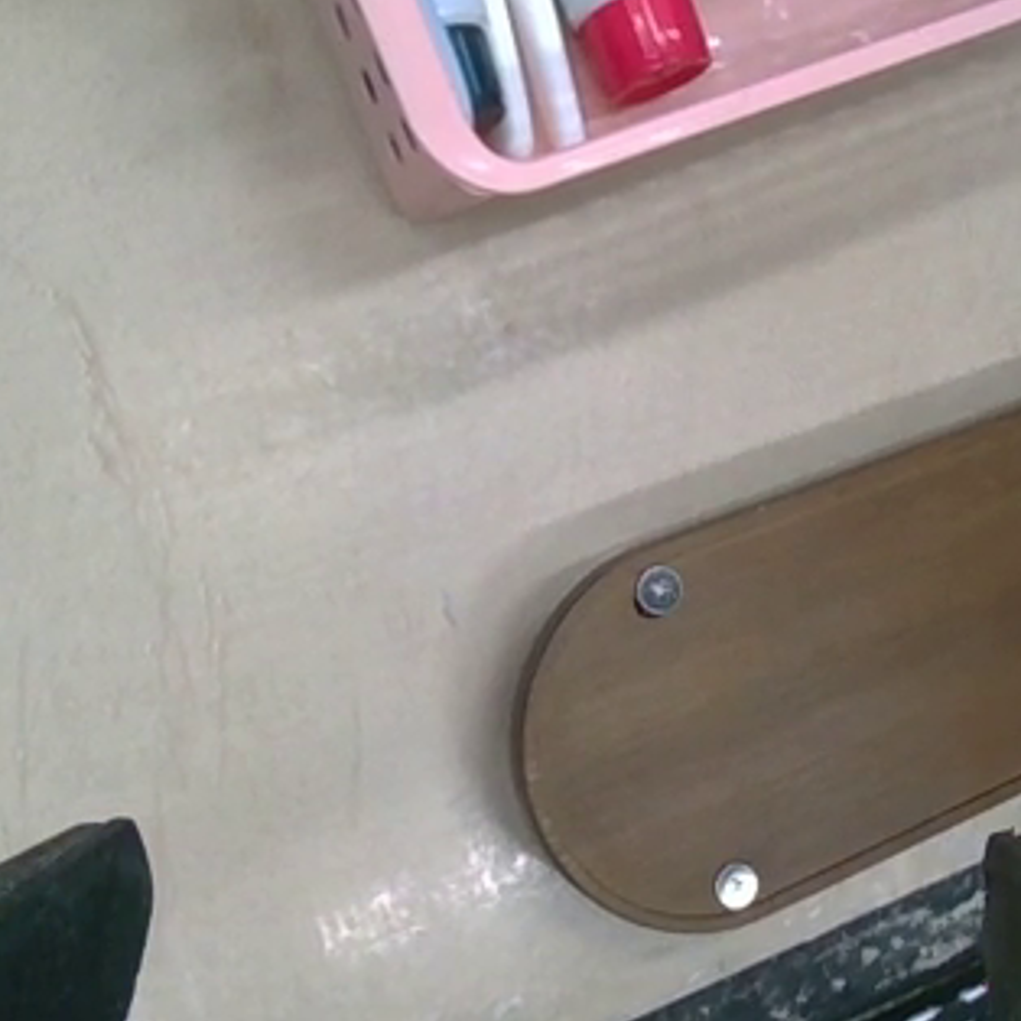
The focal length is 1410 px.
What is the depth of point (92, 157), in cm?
31.4
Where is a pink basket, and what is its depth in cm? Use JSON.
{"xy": [759, 40], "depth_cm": 37.1}
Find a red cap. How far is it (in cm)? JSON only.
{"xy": [645, 34], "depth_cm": 32.4}
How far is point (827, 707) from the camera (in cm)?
36.6
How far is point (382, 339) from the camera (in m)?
0.341
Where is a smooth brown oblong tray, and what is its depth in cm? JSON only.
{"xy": [1009, 593], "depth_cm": 38.4}
